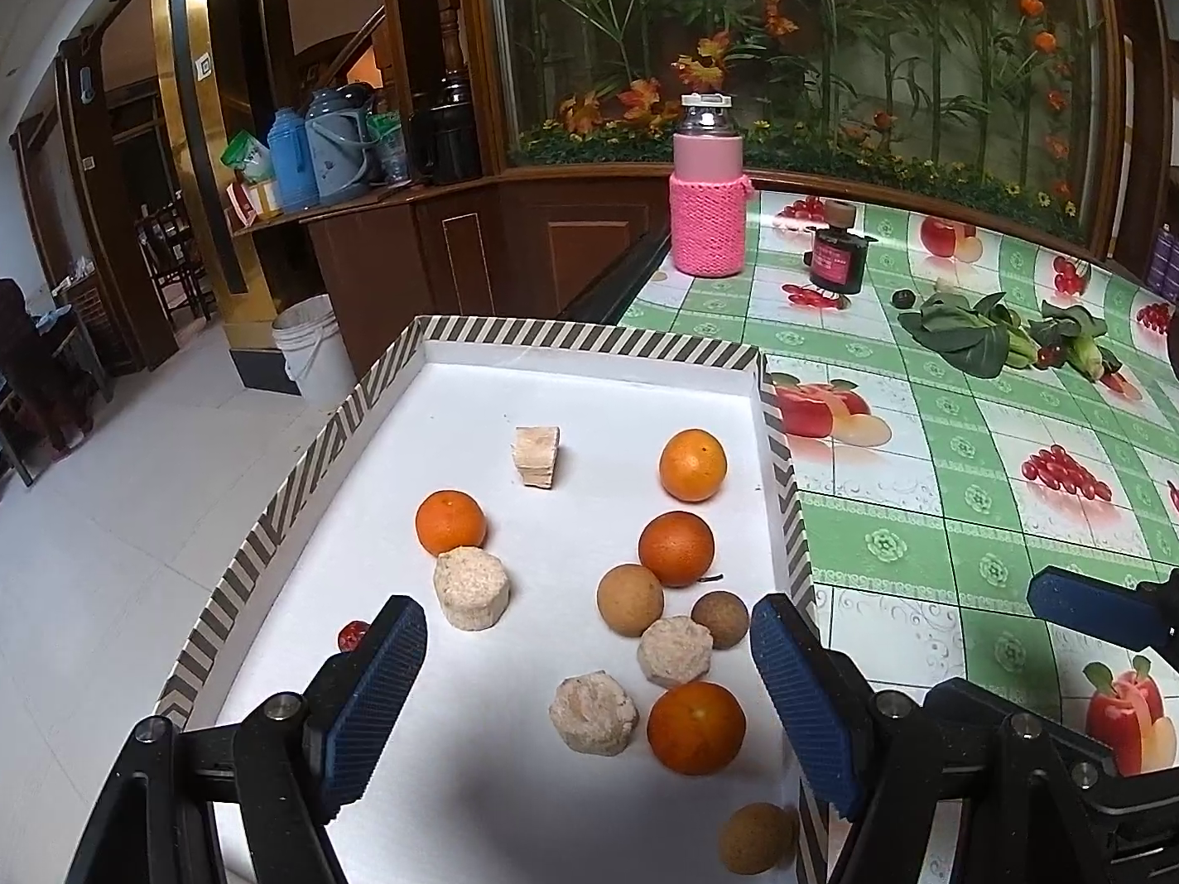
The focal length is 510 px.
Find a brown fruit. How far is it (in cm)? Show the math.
Pixel: (627, 593)
Edges: (604, 621), (654, 576)
Size in pixels = sqrt((654 - 604)^2 + (621 - 576)^2) = 67 px
Actual size ≈ 2.5 cm
Depth = focal length * actual size / size in pixels = 510 * 2.5 / 67 = 19.0 cm
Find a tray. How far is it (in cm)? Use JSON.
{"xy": [503, 862], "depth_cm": 12.6}
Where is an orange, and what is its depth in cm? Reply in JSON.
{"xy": [696, 723], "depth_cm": 14.1}
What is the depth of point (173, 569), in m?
1.16
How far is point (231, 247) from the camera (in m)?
1.49
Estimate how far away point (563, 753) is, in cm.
15.6
